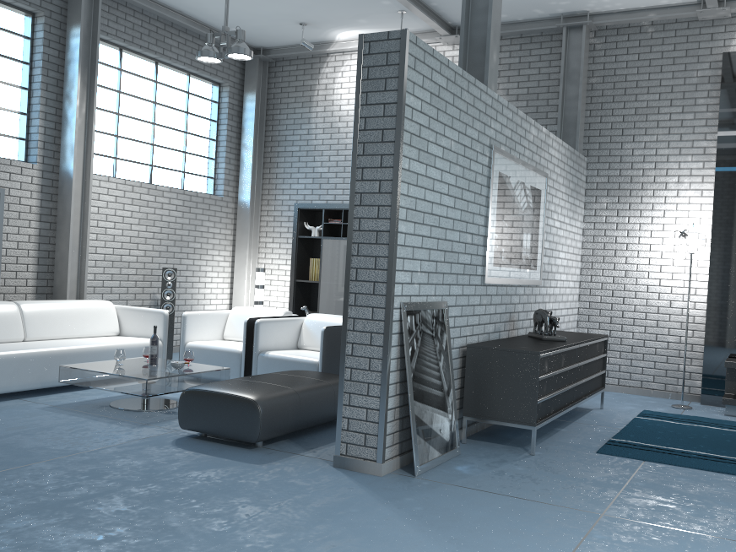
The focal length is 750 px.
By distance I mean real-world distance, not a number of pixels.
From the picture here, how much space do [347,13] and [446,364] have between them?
5111 millimetres

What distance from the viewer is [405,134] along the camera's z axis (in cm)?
423

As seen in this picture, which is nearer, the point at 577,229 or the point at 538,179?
the point at 538,179

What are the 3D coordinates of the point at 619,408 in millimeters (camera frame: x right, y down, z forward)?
(2348, 1231, 6915)

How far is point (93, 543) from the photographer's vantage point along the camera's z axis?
2994mm

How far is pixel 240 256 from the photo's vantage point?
393 inches

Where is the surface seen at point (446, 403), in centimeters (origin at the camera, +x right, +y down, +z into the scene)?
(49, 80, 468)

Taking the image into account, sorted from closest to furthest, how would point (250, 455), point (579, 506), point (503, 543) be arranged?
point (503, 543) → point (579, 506) → point (250, 455)

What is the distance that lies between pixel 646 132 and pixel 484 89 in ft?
10.9

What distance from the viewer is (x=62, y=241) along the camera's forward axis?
296 inches

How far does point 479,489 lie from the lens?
4.03 meters

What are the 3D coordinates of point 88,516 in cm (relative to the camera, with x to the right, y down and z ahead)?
(-123, 106, 331)

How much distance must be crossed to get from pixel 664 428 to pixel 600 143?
337 cm

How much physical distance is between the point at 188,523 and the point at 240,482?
2.19 ft

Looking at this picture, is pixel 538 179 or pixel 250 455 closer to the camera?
pixel 250 455

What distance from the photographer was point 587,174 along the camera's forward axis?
26.6ft

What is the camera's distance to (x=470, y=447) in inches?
197

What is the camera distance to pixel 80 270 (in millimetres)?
7682

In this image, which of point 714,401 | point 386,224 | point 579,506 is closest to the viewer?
point 579,506

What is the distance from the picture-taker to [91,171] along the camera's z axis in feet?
25.1

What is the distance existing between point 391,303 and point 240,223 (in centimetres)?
614

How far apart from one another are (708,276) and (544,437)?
3.07m

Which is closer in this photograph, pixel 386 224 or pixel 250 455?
pixel 386 224
